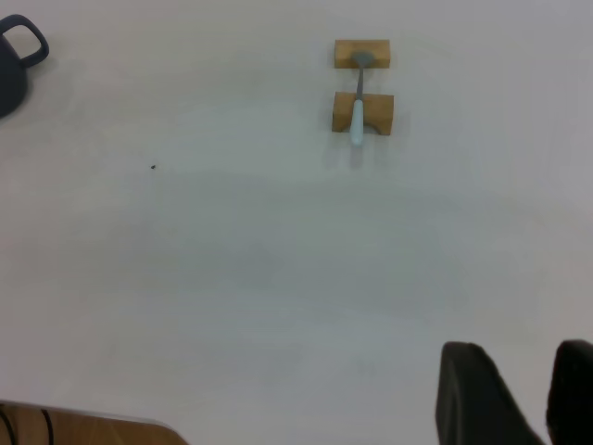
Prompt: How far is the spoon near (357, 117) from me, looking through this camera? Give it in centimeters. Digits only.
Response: 57.0

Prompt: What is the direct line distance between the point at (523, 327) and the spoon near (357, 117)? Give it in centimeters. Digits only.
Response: 25.2

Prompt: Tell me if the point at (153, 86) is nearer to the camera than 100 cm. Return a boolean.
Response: true

